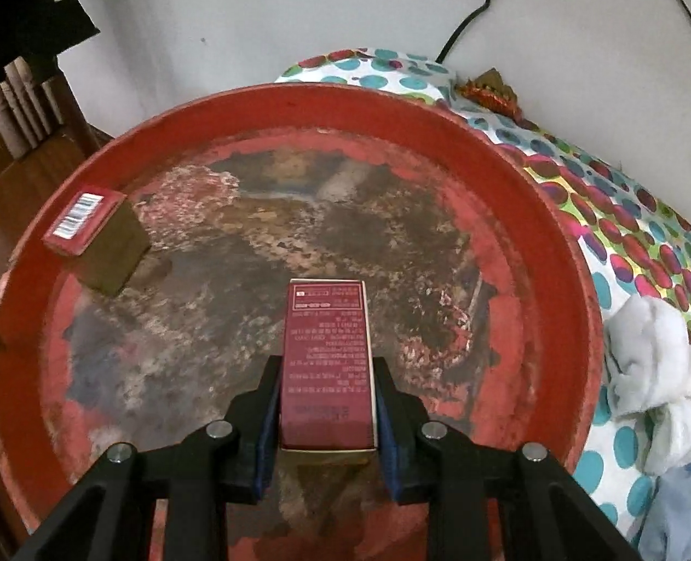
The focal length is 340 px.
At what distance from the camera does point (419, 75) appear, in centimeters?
27 centimeters
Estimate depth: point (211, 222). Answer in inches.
8 inches
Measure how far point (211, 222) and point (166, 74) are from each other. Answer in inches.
27 inches
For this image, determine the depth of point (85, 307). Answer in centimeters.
16 centimeters
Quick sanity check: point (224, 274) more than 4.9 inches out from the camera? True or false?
true
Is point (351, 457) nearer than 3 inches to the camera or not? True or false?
false
